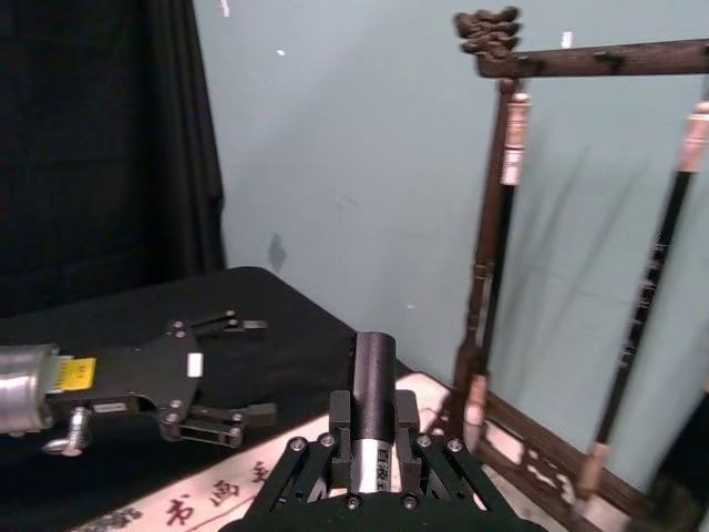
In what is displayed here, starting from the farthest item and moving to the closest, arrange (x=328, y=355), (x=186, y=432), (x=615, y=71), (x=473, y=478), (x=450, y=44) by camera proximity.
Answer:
(x=328, y=355)
(x=450, y=44)
(x=186, y=432)
(x=615, y=71)
(x=473, y=478)

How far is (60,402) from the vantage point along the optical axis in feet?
0.879

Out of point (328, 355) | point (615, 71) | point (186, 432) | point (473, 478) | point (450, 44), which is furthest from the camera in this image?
point (328, 355)

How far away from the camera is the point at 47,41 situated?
2.302 feet

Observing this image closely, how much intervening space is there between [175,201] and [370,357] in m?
0.823

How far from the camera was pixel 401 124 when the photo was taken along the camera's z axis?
0.462 meters

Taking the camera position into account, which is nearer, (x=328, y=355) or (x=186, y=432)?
(x=186, y=432)

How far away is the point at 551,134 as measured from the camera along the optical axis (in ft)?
1.104

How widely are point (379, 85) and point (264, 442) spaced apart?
1.264ft

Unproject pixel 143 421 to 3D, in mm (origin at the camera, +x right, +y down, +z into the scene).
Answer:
(-207, 154, 429)

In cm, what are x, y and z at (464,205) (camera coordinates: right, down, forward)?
(10.8, -5.8, 42.0)

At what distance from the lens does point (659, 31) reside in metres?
0.268

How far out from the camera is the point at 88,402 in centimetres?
27.3

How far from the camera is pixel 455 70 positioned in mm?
393

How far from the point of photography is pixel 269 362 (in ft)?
1.731

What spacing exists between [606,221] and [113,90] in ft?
2.712

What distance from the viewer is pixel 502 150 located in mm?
258

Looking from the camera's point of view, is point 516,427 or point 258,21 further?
point 258,21

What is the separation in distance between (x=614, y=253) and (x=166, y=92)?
31.40 inches

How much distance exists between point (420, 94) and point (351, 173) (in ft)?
0.475

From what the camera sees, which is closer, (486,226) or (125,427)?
(486,226)

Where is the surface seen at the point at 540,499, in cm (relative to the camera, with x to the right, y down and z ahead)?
(12.6, 15.7, 29.0)

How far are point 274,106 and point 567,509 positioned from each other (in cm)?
61.0
